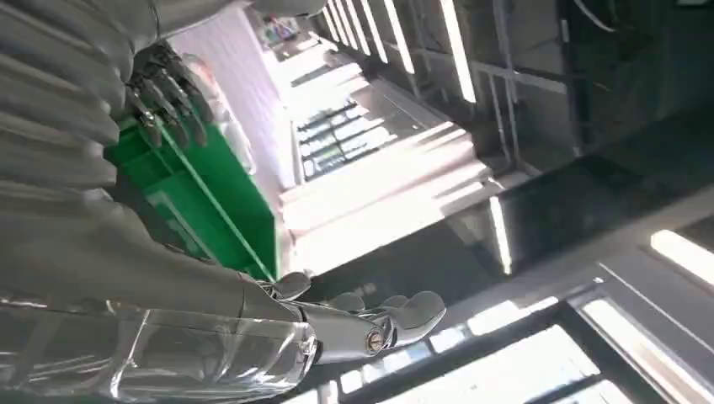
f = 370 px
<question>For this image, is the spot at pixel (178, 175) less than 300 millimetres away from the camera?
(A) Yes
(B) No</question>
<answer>(B) No</answer>
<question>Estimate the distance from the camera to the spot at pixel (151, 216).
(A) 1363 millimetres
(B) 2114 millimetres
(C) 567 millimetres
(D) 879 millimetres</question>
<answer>(C) 567 millimetres</answer>
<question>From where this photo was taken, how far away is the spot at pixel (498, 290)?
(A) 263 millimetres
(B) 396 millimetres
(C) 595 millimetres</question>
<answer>(B) 396 millimetres</answer>
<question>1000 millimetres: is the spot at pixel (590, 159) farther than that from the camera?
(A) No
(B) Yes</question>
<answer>(A) No</answer>
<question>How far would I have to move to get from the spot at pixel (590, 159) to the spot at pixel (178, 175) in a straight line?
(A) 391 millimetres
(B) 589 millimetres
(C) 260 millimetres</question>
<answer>(B) 589 millimetres</answer>
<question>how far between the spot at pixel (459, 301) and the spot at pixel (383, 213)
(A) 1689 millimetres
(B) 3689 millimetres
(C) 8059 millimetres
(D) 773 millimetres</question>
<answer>(B) 3689 millimetres</answer>
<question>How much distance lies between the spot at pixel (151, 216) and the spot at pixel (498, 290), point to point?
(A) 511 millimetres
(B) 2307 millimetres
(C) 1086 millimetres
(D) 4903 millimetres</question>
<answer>(A) 511 millimetres</answer>
